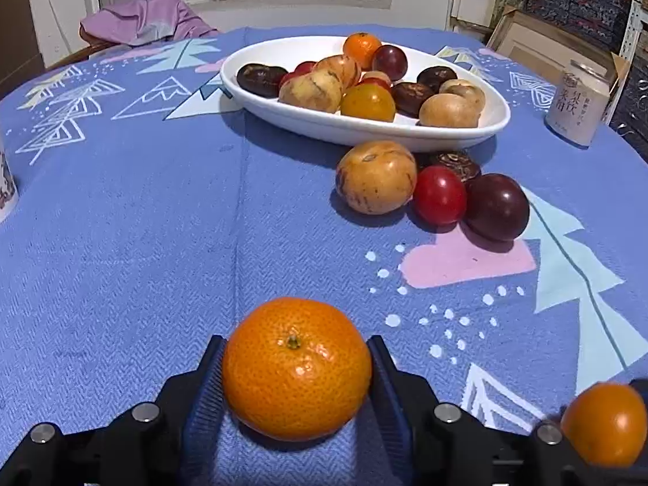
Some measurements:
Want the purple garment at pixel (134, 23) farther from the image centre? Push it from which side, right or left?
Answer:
right
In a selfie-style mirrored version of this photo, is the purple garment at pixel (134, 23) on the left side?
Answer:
no
